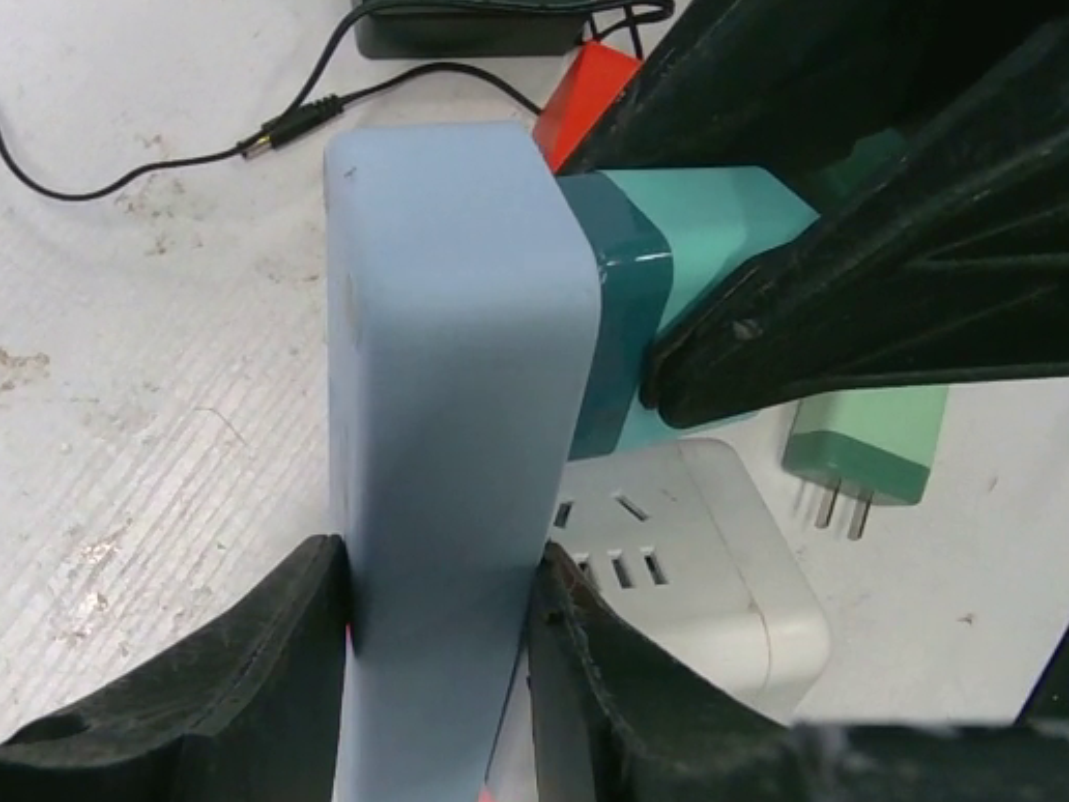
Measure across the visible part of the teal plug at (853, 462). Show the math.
Physical span ≈ 4.6 cm
Endpoints: (784, 462), (931, 462)
Span in pixels = 931 − 784 = 147 px
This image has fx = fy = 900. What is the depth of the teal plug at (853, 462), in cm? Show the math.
Depth = focal length × physical span / span in pixels = 900 × 4.6 / 147 = 28.2 cm
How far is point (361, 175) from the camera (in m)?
0.108
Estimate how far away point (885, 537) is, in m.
0.319
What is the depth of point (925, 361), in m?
0.136
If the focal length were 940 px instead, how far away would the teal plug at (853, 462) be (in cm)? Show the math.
Depth = focal length × physical span / span in pixels = 940 × 4.6 / 147 = 29.4 cm
